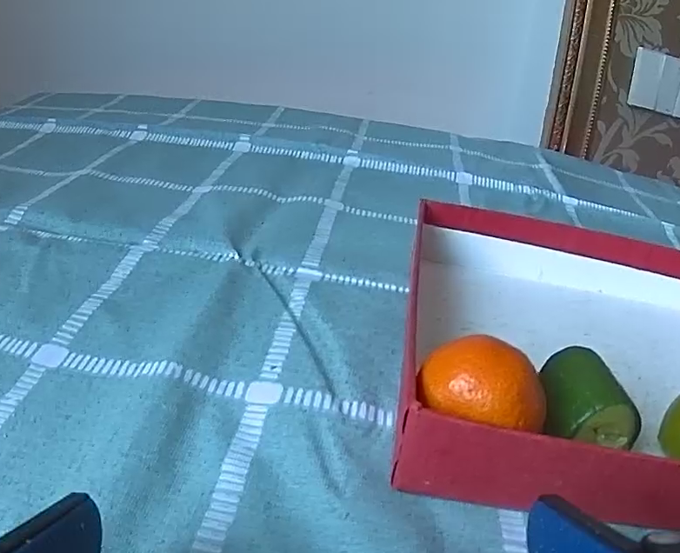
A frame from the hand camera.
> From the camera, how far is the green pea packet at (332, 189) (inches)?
I don't see the green pea packet anywhere in the frame.
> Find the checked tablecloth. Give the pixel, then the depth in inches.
(31, 312), 10 inches
